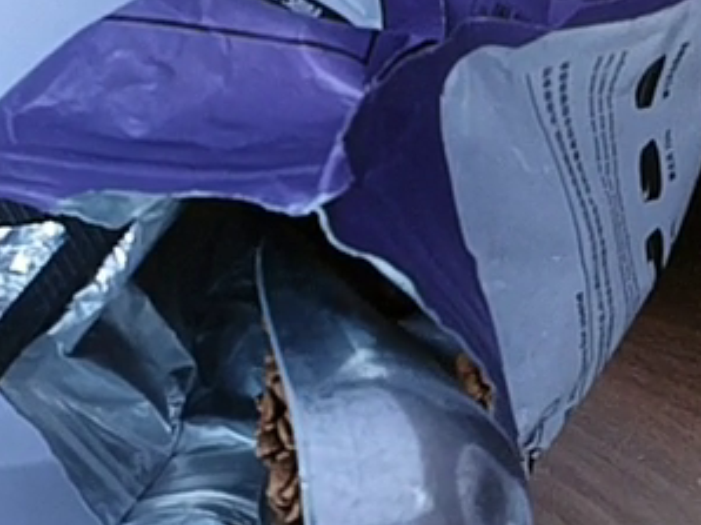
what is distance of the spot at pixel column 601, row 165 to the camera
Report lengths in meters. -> 0.155 m
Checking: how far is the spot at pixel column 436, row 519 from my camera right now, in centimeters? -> 9.5 cm
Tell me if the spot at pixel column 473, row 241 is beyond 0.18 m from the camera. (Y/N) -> N
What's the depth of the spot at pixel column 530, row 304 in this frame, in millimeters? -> 142 mm
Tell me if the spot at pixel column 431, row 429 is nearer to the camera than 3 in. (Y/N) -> N
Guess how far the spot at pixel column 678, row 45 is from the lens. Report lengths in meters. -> 0.176 m
